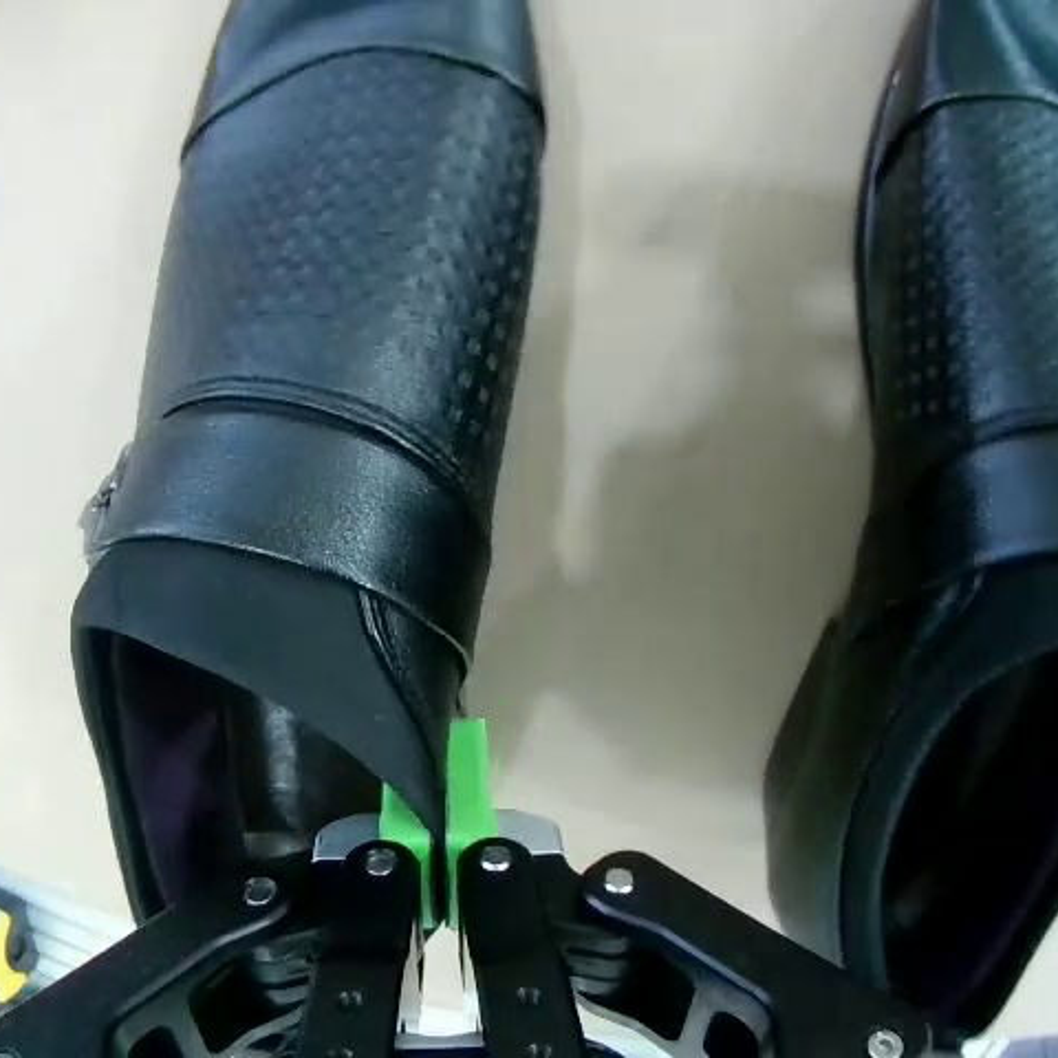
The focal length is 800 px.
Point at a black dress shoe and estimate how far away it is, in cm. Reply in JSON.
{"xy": [278, 607], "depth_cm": 10.9}
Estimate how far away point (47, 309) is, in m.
0.217
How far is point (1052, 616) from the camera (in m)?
0.096
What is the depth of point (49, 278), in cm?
21.3
